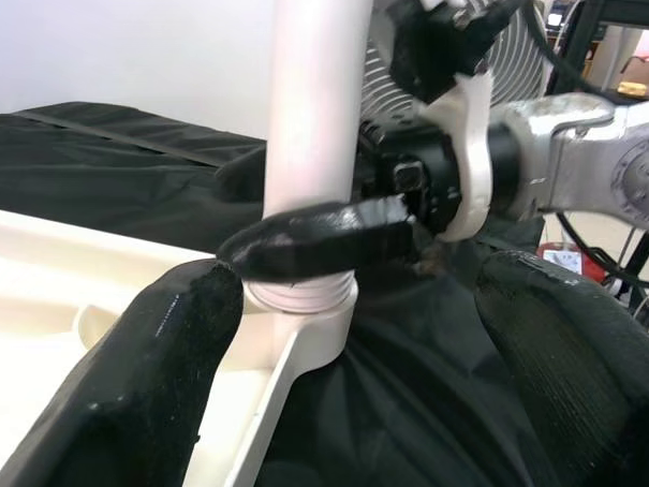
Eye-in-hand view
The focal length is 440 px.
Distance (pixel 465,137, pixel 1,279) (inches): 9.0
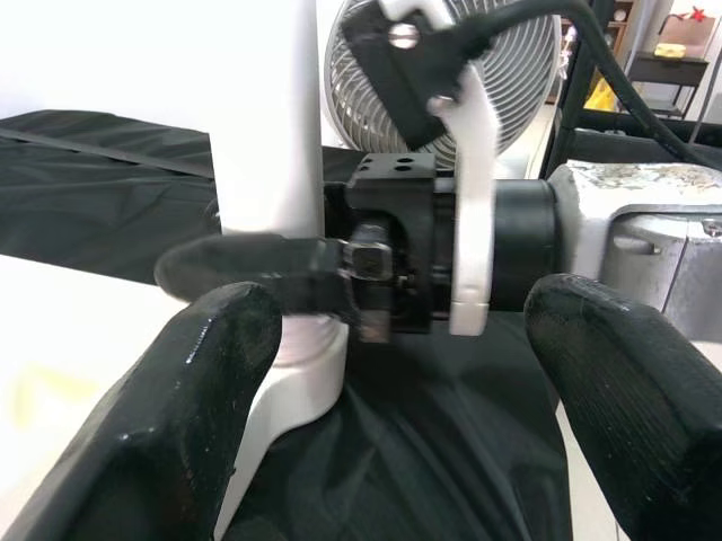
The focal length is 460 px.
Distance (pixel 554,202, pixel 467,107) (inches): 1.7
